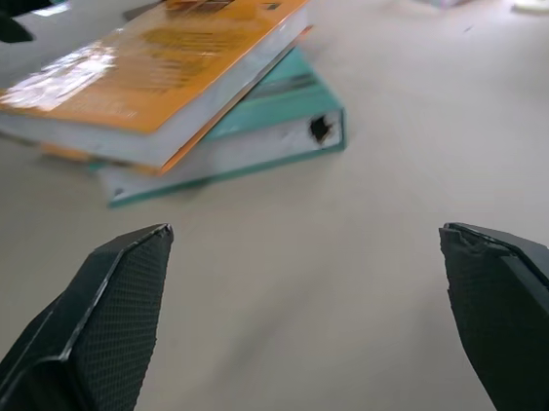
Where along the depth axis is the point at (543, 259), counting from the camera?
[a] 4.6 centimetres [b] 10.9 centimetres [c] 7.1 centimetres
c
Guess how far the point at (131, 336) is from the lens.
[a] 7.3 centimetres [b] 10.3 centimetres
a
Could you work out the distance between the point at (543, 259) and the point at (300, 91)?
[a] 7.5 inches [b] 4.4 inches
a
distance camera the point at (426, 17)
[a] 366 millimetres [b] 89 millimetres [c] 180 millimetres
a
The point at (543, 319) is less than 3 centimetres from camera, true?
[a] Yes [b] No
b
